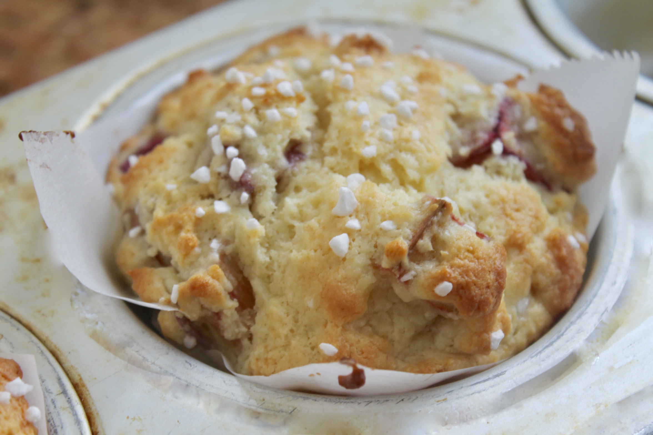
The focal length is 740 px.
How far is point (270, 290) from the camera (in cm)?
10.8
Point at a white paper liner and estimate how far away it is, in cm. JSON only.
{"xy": [100, 214], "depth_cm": 12.2}
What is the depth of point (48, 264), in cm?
12.1
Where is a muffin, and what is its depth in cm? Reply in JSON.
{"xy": [355, 208], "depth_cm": 10.6}
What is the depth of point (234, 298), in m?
0.108
